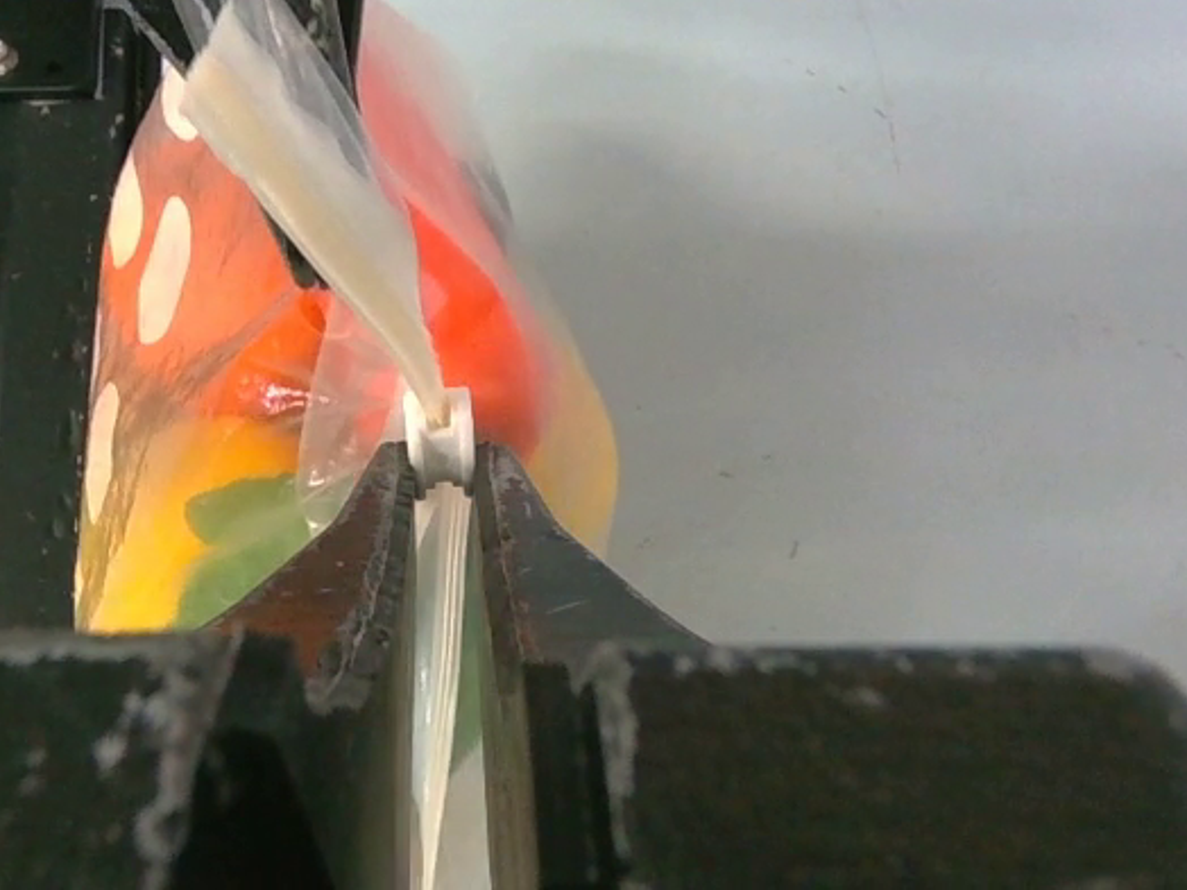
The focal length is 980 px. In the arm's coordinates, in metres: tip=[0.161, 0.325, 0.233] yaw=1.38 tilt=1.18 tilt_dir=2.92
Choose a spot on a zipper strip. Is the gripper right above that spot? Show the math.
Zipper strip: pixel (311, 177)
Where the gripper would land: (406, 568)
Gap right in the image ≈ -0.019 m
Gap up in the image ≈ 0.026 m
Image right, in the arm's axes = (cos(yaw), sin(yaw)) = (cos(1.38), sin(1.38)) = (0.190, 0.982)
Image up, in the arm's axes = (-sin(yaw), cos(yaw)) = (-0.982, 0.190)
Move = gap right * image right + gap up * image up = -0.019 * (0.190, 0.982) + 0.026 * (-0.982, 0.190) = (-0.029, -0.014) m
Goal = tip + move = (0.161, 0.325) + (-0.029, -0.014) = (0.132, 0.311) m
Length of the move = sqrt((-0.029)^2 + (-0.014)^2) = 0.032 m
Lined up (within 0.02 m)? 0.032 >= 0.02, so no
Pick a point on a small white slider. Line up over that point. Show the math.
Small white slider: pixel (440, 435)
Where the gripper would land: (406, 568)
Gap right in the image ≈ -0.002 m
Gap up in the image ≈ 0.003 m
Image right, in the arm's axes = (cos(yaw), sin(yaw)) = (cos(1.38), sin(1.38)) = (0.190, 0.982)
Image up, in the arm's axes = (-sin(yaw), cos(yaw)) = (-0.982, 0.190)
Move = gap right * image right + gap up * image up = -0.002 * (0.190, 0.982) + 0.003 * (-0.982, 0.190) = (-0.003, -0.001) m
Goal = tip + move = (0.161, 0.325) + (-0.003, -0.001) = (0.158, 0.324) m
Length of the move = sqrt((-0.003)^2 + (-0.001)^2) = 0.003 m
Lined up before the move (within 0.02 m)? 0.003 < 0.02, so yes
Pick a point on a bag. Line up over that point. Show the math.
Bag: pixel (189, 372)
Where the gripper would land: (406, 568)
Gap right in the image ≈ -0.047 m
Gap up in the image ≈ 0.024 m
Image right, in the arm's axes = (cos(yaw), sin(yaw)) = (cos(1.38), sin(1.38)) = (0.190, 0.982)
Image up, in the arm's axes = (-sin(yaw), cos(yaw)) = (-0.982, 0.190)
Move = gap right * image right + gap up * image up = -0.047 * (0.190, 0.982) + 0.024 * (-0.982, 0.190) = (-0.032, -0.042) m
Goal = tip + move = (0.161, 0.325) + (-0.032, -0.042) = (0.129, 0.283) m
Length of the move = sqrt((-0.032)^2 + (-0.042)^2) = 0.053 m
Lined up before the move (within 0.02 m)? 0.053 >= 0.02, so no
